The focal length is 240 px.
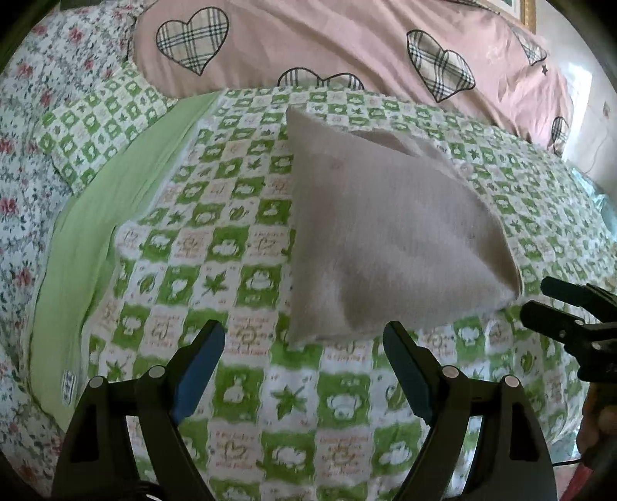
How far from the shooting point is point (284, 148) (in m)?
0.342

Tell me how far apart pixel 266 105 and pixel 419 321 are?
0.476 m

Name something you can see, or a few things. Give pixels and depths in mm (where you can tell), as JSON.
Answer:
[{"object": "beige garment", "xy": [389, 235], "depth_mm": 176}, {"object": "white wall", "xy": [590, 115]}, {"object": "green checked blanket", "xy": [239, 277], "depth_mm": 216}]

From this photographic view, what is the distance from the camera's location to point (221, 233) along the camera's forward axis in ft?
0.812

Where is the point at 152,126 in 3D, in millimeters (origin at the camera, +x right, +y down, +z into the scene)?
(-363, -320, 420)

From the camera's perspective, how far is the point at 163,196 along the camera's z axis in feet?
0.957

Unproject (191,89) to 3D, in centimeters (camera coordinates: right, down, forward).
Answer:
(-29.6, -44.9, 45.9)

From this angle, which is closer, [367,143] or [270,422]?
[270,422]

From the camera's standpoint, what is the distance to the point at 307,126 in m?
0.260

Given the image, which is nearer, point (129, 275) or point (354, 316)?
point (354, 316)

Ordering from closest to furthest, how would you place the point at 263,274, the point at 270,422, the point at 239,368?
1. the point at 270,422
2. the point at 239,368
3. the point at 263,274

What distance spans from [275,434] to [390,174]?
24.5cm

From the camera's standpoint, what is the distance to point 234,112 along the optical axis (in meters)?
0.404

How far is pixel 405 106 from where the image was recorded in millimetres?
426

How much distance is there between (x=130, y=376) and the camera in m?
0.150

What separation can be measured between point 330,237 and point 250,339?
102 millimetres

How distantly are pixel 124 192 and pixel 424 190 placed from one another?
1.401 feet

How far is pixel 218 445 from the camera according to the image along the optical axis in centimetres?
12.8
